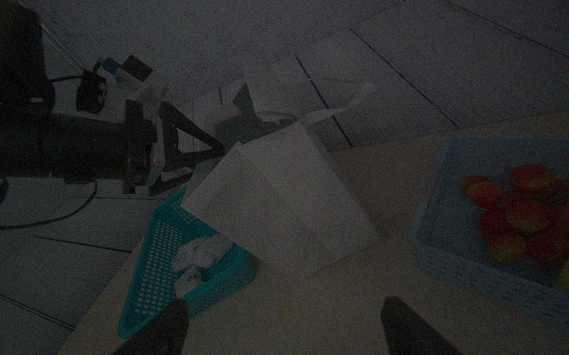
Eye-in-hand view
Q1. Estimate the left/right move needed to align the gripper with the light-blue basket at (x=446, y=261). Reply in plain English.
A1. About 0.190 m to the right, I think.

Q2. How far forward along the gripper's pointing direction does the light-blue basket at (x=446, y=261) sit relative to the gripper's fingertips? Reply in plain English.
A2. That'd be 0.111 m.

